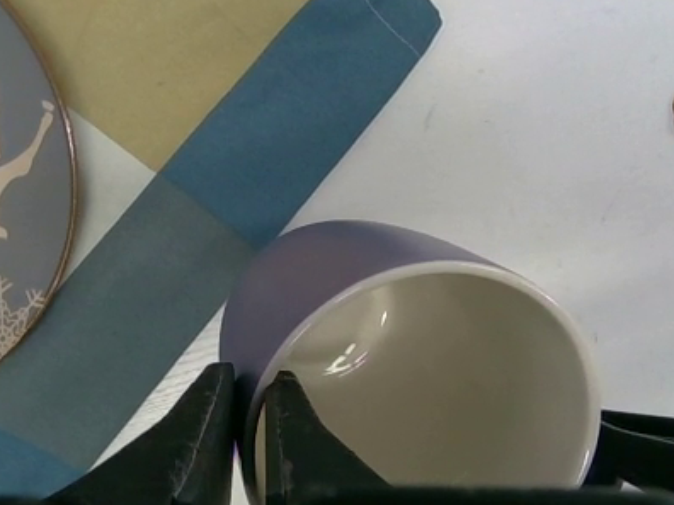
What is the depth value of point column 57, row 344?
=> 297 millimetres.
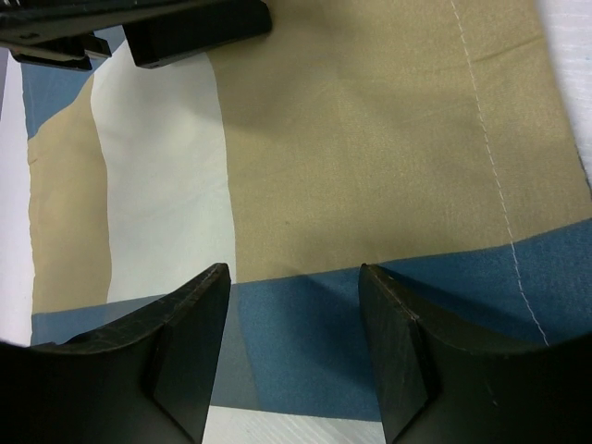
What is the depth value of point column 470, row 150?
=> 129 millimetres.
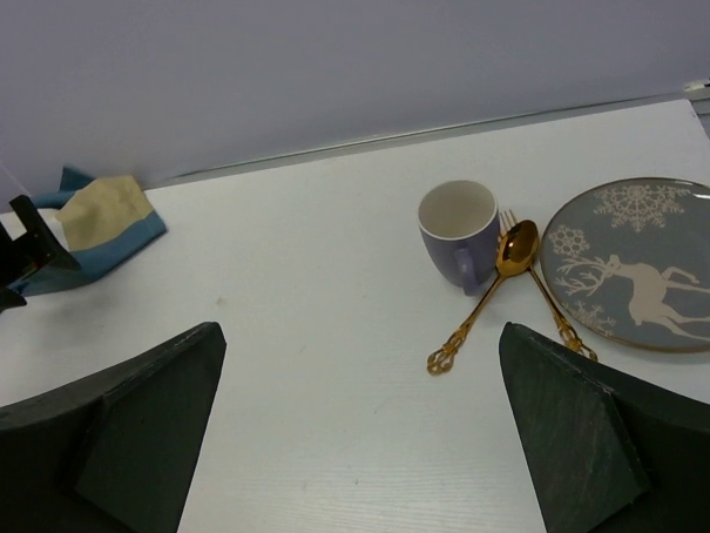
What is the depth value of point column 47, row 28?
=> 636 millimetres.
